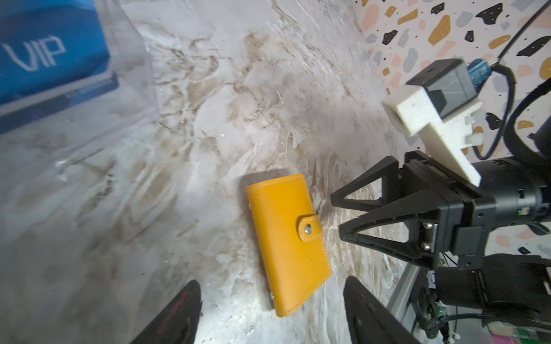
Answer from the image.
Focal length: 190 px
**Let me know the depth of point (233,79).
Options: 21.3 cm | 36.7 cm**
21.3 cm

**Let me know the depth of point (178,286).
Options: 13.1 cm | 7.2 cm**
13.1 cm

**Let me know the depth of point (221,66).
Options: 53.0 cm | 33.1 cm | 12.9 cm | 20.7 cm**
20.7 cm

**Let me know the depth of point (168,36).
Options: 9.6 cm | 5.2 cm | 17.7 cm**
17.7 cm

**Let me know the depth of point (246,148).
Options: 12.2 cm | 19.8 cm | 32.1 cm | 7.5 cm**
19.8 cm

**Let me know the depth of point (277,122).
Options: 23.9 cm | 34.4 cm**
23.9 cm

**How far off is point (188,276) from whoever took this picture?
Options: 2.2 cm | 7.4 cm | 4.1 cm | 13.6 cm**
13.6 cm

